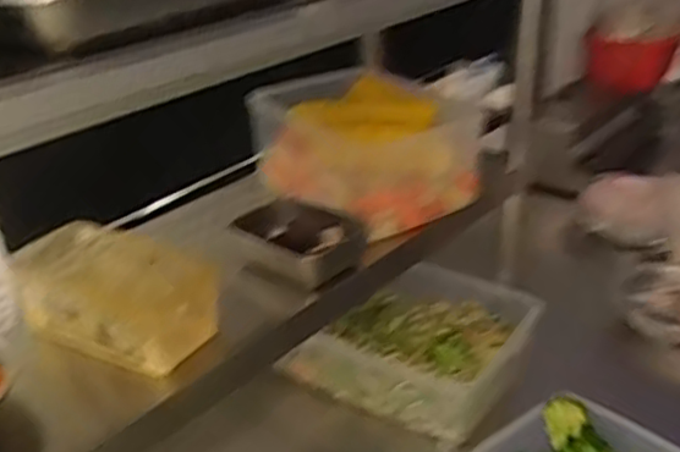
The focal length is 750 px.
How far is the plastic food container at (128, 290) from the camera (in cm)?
70.5
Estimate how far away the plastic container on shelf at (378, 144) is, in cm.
92.7
